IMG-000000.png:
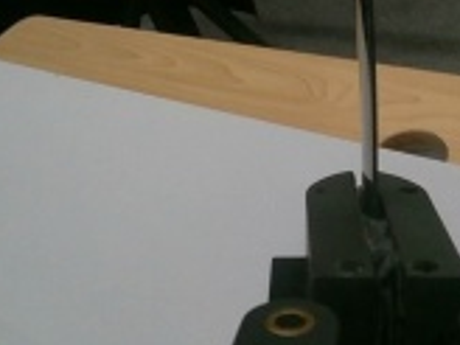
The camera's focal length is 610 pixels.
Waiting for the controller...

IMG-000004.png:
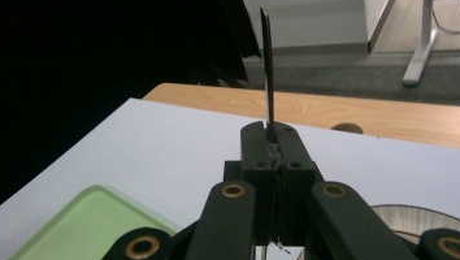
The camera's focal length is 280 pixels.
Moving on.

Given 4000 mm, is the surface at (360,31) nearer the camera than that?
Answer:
Yes.
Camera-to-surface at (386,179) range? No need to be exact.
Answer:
309 mm.
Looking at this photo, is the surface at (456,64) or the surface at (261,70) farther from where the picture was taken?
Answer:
The surface at (261,70).
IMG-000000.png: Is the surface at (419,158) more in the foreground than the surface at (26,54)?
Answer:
Yes.
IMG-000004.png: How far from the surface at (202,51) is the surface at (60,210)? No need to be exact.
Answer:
1274 mm.
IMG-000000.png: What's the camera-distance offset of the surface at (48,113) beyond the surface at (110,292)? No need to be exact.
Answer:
172 mm.
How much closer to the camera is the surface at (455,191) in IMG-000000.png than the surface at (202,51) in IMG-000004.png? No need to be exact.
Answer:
1291 mm.
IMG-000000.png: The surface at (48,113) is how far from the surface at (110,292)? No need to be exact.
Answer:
225 mm.
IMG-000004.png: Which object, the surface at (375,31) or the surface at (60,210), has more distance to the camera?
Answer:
The surface at (375,31).
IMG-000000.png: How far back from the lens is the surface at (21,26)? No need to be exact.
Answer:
757 mm.
